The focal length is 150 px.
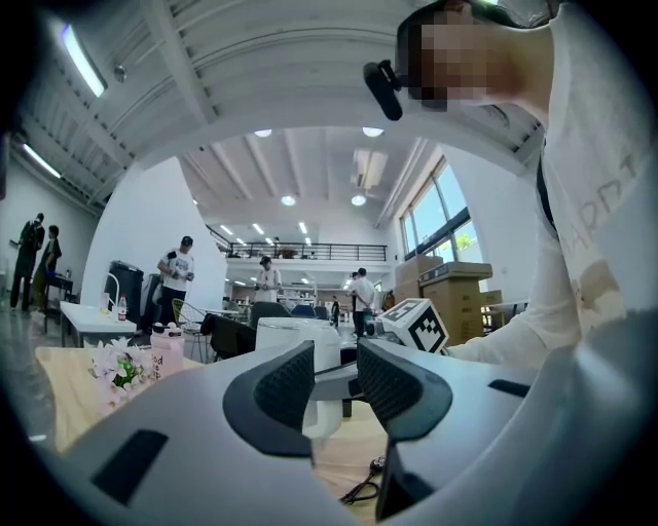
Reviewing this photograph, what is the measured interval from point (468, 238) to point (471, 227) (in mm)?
268

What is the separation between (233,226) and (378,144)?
7757 mm

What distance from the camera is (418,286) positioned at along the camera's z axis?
2.02 metres

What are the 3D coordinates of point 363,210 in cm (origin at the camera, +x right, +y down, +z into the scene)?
(153.1, -256.9, 723.6)

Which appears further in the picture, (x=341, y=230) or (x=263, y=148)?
(x=341, y=230)

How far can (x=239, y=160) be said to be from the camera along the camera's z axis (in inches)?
199.57

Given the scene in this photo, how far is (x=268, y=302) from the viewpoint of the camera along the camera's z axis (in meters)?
1.32

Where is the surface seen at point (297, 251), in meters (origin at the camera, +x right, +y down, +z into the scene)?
(-1.582, -0.537, 7.041)

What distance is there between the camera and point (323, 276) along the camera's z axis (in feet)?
22.88

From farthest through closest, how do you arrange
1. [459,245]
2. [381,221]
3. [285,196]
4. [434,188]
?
[381,221] > [285,196] > [434,188] > [459,245]

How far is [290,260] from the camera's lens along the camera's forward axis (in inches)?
261.45

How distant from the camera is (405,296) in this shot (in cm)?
237.4

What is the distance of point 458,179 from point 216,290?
7302mm

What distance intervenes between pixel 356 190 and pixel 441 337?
694.2cm

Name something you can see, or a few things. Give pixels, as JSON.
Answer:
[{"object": "kettle", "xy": [325, 347]}]

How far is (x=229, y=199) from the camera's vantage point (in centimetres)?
717.3

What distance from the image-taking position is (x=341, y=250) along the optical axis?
7.04 metres

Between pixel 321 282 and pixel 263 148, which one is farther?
pixel 321 282
